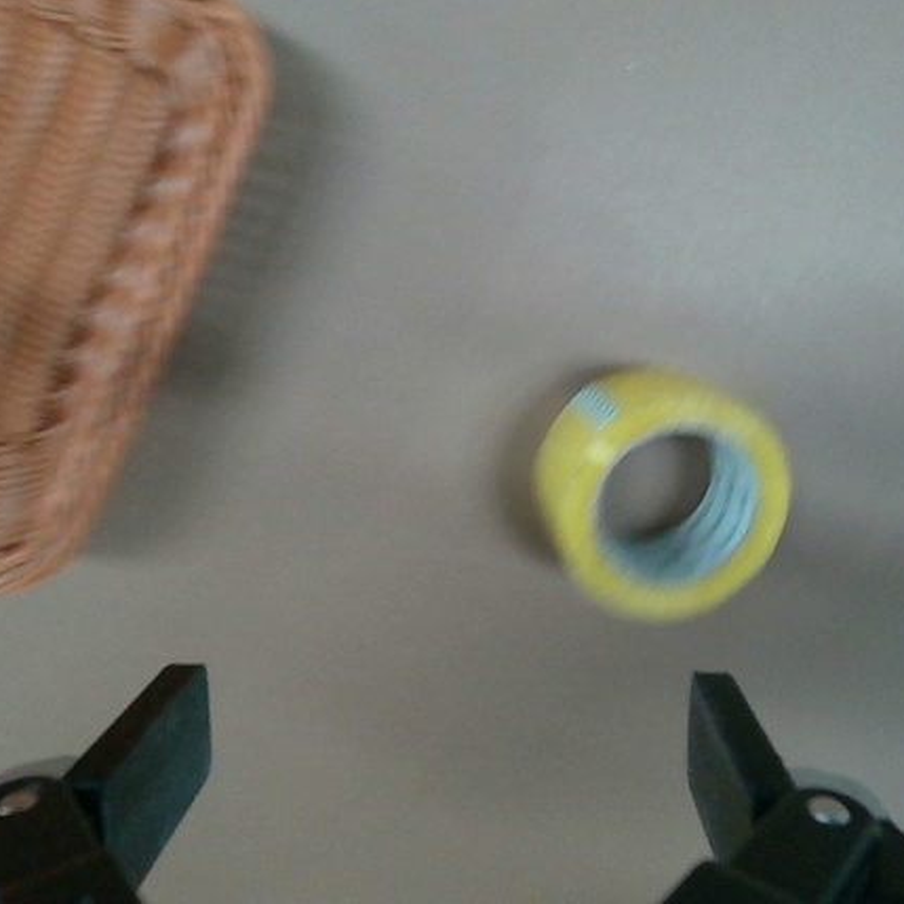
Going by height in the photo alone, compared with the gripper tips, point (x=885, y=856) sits lower.
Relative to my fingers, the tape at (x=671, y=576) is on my right.
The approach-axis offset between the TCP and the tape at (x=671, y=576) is 21.6 centimetres.
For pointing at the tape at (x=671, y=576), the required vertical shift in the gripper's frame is down.
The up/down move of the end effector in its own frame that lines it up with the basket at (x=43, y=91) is 17.3 centimetres up.
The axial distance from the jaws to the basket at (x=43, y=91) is 17.3 centimetres.
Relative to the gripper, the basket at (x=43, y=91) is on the left.
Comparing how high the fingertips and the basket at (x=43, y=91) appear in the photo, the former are lower.
